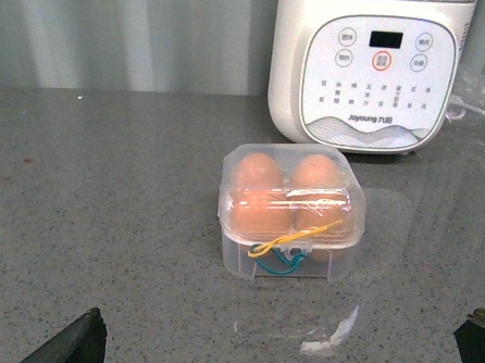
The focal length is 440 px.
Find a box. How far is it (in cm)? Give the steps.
Pixel: (293, 202)
Endpoints: (219, 210), (364, 214)
Apparent size = √((364 − 219)² + (214 − 210)²) = 145 px
Physical size ≈ 10.0 cm
Depth = focal length × physical size ÷ apparent size = 440 × 10.0 ÷ 145 = 30.3 cm
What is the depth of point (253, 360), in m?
0.248
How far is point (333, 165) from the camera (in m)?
0.329
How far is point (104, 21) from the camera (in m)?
0.660
